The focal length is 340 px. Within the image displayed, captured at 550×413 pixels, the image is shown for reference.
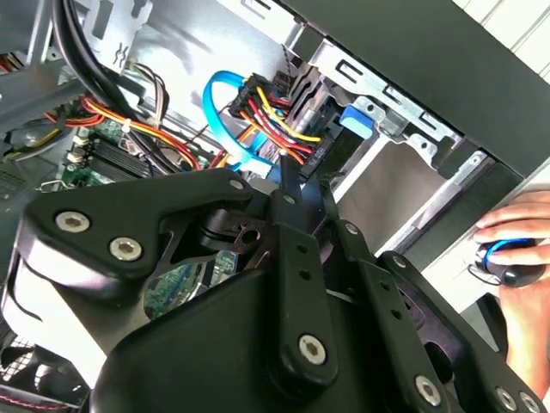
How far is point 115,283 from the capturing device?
0.214 feet

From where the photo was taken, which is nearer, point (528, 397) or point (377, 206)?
point (528, 397)

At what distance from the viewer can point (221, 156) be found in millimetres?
278

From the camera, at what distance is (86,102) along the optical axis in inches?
9.48

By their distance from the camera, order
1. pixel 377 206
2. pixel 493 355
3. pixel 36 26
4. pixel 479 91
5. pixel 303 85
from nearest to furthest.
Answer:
pixel 493 355, pixel 479 91, pixel 36 26, pixel 303 85, pixel 377 206

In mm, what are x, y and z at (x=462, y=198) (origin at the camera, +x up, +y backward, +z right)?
(3, -173, 97)

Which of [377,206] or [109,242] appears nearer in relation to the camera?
[109,242]

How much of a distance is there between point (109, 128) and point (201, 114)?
0.286 feet

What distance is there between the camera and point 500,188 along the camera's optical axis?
0.170 meters

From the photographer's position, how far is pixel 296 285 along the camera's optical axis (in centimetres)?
7.8

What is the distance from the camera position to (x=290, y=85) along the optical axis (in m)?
0.272

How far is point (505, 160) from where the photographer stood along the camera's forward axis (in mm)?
162

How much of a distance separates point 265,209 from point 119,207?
0.051 meters

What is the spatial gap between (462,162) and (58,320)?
0.576ft

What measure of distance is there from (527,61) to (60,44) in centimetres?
36.6

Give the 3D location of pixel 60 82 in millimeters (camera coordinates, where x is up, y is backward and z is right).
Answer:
(90, -247, -157)

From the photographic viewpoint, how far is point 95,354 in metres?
0.063

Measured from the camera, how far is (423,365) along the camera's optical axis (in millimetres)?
72

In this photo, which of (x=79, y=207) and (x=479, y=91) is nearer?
(x=79, y=207)

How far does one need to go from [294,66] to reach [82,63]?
166 millimetres

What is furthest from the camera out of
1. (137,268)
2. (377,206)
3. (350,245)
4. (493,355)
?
(377,206)

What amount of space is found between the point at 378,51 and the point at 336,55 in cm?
1.7

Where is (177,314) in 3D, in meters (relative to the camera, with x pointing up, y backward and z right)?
(-0.022, -0.067, -0.019)
